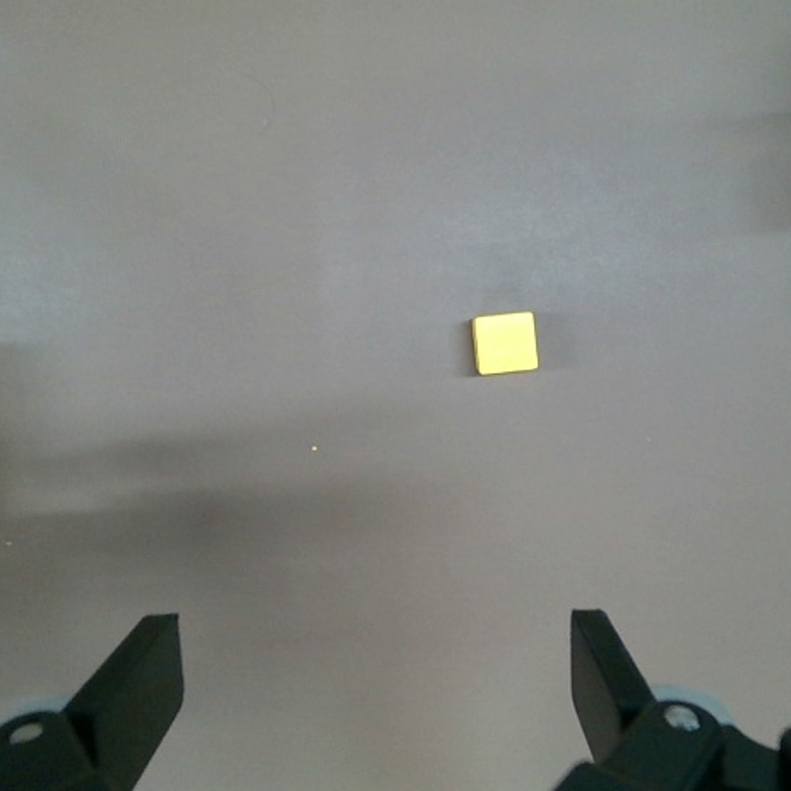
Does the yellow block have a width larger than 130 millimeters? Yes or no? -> no
